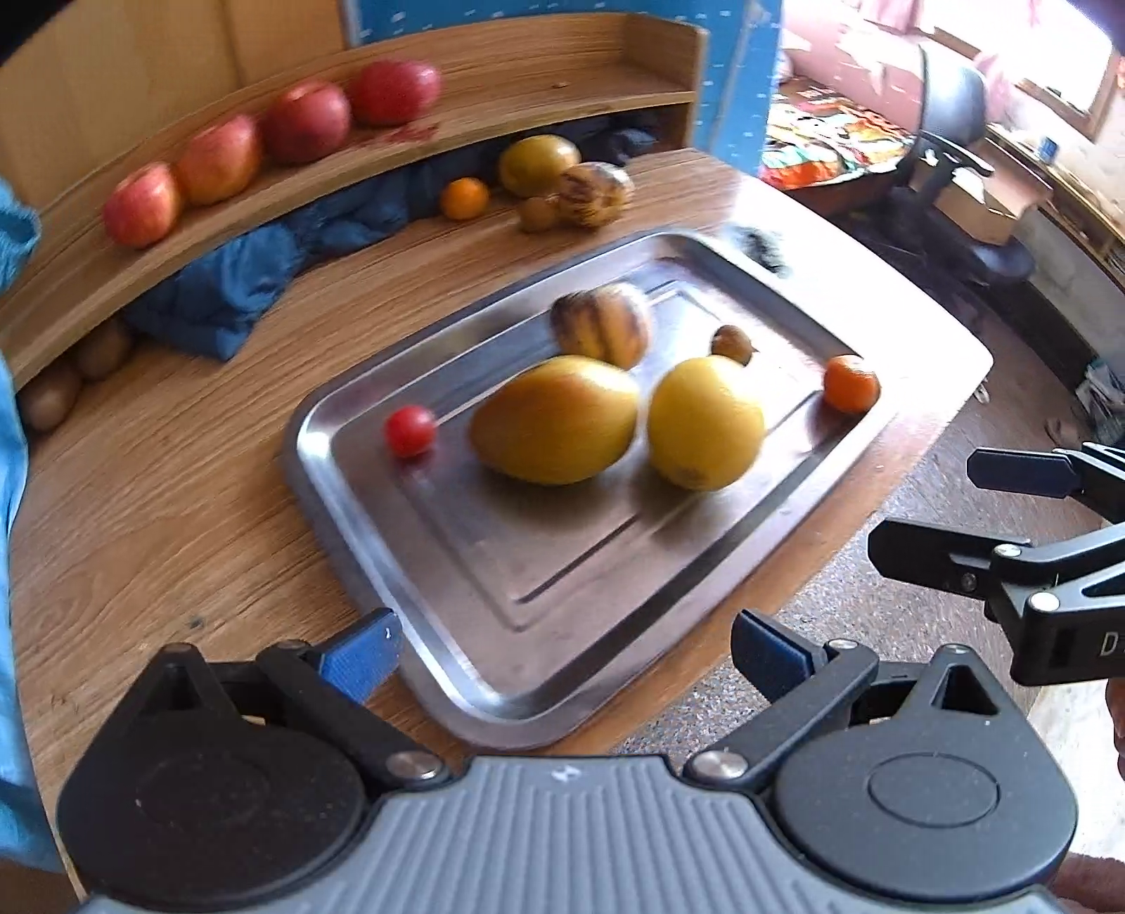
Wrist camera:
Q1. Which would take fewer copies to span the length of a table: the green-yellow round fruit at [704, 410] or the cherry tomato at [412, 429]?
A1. the green-yellow round fruit

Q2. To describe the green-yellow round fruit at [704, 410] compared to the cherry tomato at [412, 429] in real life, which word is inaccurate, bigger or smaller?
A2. smaller

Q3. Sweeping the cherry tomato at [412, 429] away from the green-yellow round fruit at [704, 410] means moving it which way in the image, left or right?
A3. left

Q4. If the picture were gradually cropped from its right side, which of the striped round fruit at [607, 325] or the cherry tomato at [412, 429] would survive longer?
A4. the cherry tomato

